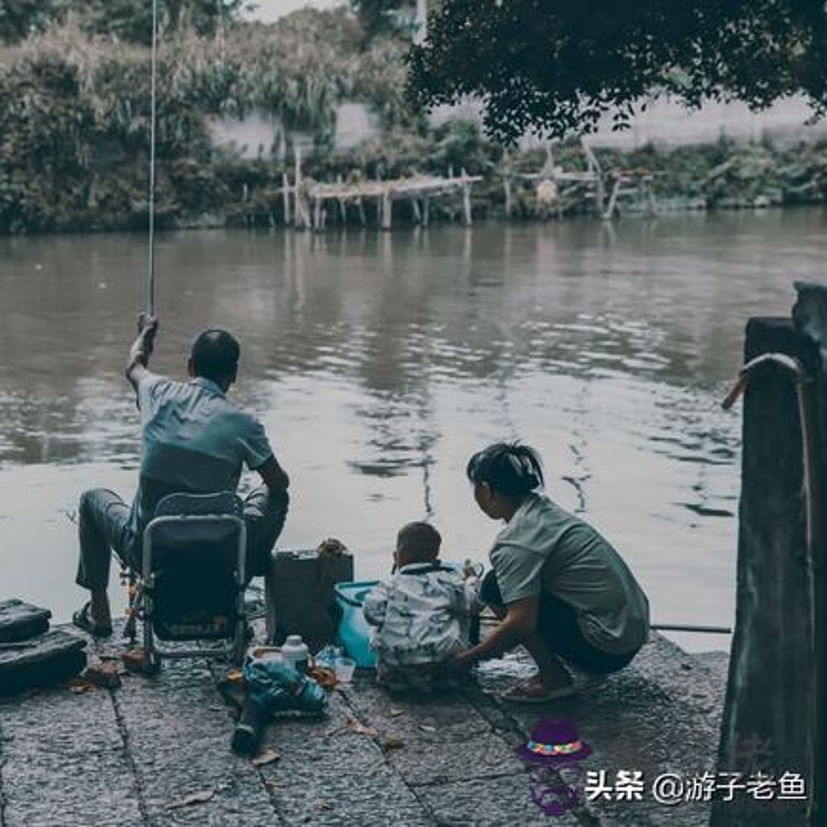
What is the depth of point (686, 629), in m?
6.357
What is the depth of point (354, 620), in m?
5.660
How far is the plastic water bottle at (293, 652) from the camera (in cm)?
521.3
